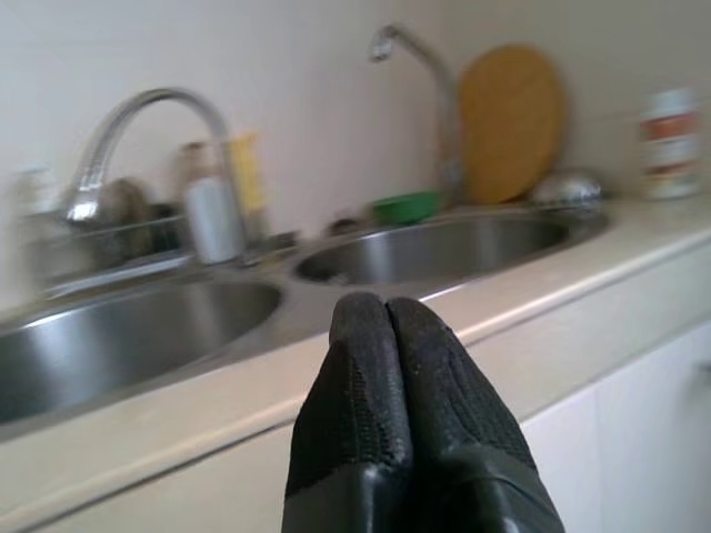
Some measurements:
**How far does the surface at (x=302, y=60) lie from the point of view of this shot? In millimeters, please. Don't use digits.**
seven hundred ninety-three millimetres

**How much is the distance from the surface at (x=51, y=476) to the surface at (x=572, y=366)? In millimeters, please. Don't use digits.**
three hundred twenty-one millimetres

**Need depth of the surface at (x=560, y=448) from the camera. In millimeters, please. Don't use digits.**
three hundred thirty-seven millimetres

**Distance from camera: which is greater, the surface at (x=438, y=388) or the surface at (x=571, y=481)?**
the surface at (x=571, y=481)

